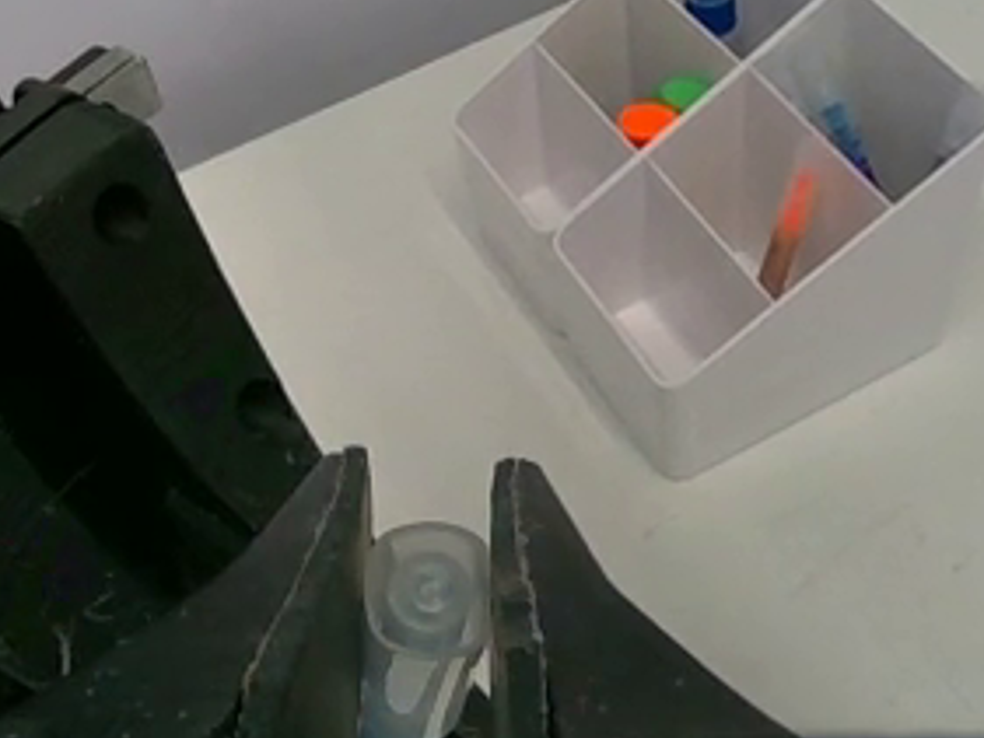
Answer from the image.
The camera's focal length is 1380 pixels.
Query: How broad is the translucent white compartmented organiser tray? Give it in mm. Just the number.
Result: 187
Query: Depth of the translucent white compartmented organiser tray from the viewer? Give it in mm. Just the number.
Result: 591
